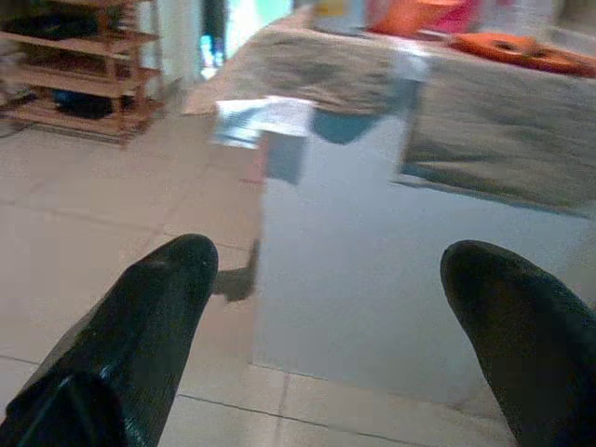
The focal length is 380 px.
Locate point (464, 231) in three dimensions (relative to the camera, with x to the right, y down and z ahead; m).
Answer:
(0.284, 0.015, 0.669)

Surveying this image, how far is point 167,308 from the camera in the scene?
0.238ft

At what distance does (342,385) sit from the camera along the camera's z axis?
955 mm

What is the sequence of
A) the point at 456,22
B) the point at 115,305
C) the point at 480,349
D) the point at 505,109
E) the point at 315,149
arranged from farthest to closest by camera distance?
the point at 456,22 → the point at 315,149 → the point at 505,109 → the point at 480,349 → the point at 115,305

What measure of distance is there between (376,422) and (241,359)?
35.8cm

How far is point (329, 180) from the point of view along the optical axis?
648 mm

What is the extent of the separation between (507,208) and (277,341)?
58.3 centimetres

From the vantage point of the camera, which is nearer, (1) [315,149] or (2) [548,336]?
(2) [548,336]

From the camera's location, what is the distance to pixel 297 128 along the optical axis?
565 millimetres

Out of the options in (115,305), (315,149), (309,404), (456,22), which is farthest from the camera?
(309,404)

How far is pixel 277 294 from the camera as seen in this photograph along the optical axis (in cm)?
83.1

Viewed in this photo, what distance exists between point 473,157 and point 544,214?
0.570ft

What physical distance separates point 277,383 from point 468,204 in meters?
0.618

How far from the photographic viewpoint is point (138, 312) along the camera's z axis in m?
0.066

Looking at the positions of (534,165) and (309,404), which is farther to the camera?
(309,404)

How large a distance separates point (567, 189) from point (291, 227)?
0.457 metres

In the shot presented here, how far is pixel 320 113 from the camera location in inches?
22.87

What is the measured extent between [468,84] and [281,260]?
45.5 cm

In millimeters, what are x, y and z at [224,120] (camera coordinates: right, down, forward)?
(-107, -141, 524)

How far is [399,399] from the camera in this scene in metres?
0.947

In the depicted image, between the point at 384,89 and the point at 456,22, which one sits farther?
the point at 456,22

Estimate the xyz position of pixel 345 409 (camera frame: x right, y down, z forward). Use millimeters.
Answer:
(103, 445, 906)

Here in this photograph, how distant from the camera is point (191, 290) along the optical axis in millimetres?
86
